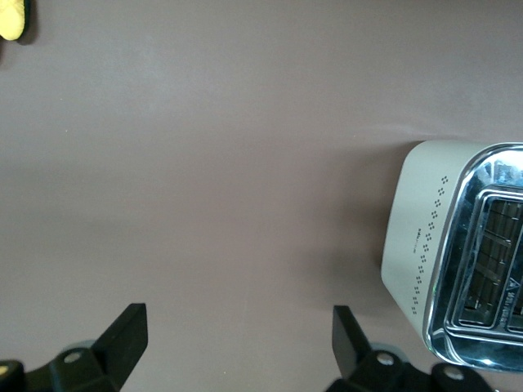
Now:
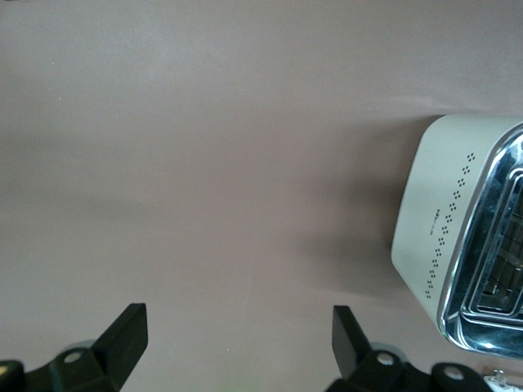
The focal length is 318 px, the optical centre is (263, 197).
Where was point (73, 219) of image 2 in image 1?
[75, 244]
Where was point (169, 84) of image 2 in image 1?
[168, 116]
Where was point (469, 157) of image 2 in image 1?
[443, 179]
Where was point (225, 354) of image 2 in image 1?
[222, 377]
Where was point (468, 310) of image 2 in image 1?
[451, 325]
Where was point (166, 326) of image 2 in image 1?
[164, 349]
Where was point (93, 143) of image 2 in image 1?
[96, 171]
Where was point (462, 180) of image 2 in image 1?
[438, 201]
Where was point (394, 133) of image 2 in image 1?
[378, 158]
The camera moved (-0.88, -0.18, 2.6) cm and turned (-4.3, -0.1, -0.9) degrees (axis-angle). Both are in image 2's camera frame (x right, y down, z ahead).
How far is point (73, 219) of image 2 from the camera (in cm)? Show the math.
Same point in image 1: (75, 244)
Lens distortion: small
Corrected for the turn = (75, 244) rotated by (4.3, 0.1, 0.9) degrees = (77, 217)
Parallax in x = 77 − 73 = 4 px, too small to triangulate
Depth ≈ 51.5 cm
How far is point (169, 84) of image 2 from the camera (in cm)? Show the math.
Same point in image 1: (168, 116)
Lens distortion: small
Corrected for the turn = (168, 116) rotated by (4.3, 0.1, 0.9) degrees = (168, 89)
Parallax in y = 89 − 84 = 5 px, too small to triangulate
Depth ≈ 44.8 cm
